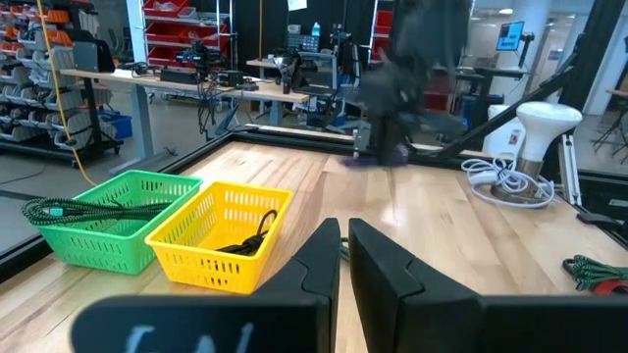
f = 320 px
The green basket near 99,244 sits 313 mm from the gripper's fingertips.
The z-distance from the camera to the yellow basket near 214,222 is 430 mm.
The yellow basket near 214,222 lies to the gripper's left.
